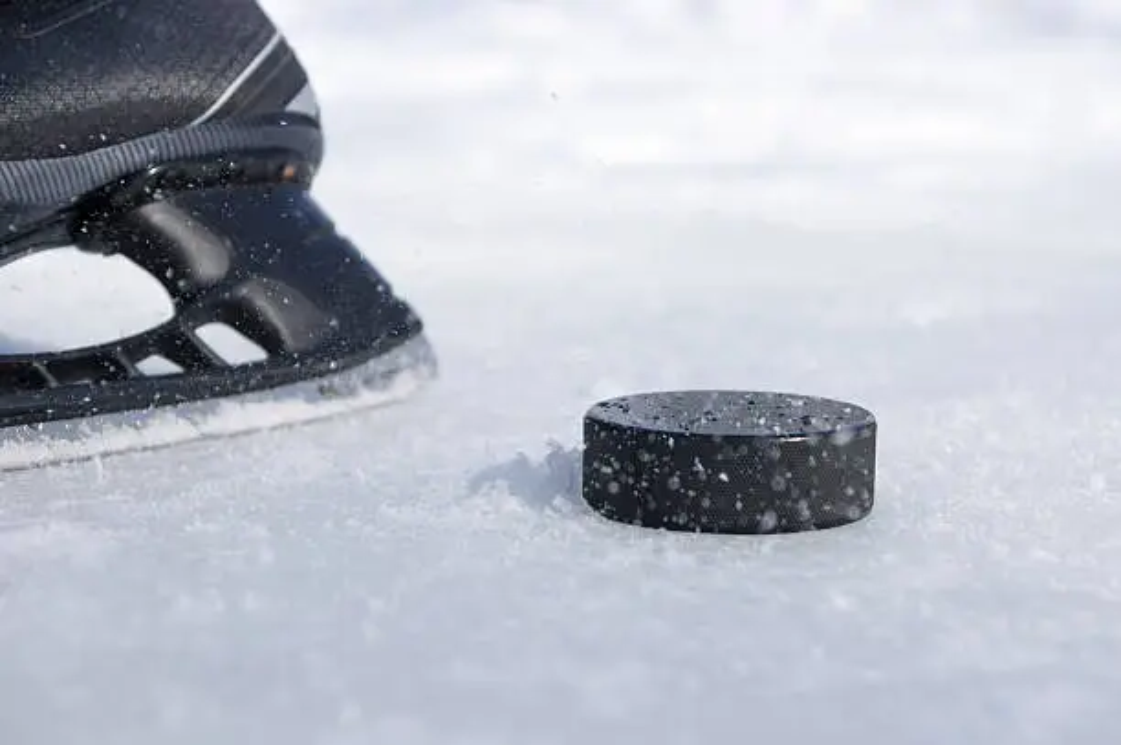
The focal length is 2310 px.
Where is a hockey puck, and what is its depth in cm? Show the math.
Position in the image: (729, 460)
Edges: (583, 456), (872, 464)
Size in the image = sqrt((872 - 583)^2 + (464 - 456)^2) = 289 px
Real size ≈ 7.6 cm
Depth = focal length * real size / size in the image = 2310 * 7.6 / 289 = 60.7 cm
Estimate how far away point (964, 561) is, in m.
0.582
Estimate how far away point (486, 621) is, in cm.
53.3
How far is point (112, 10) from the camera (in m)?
0.779
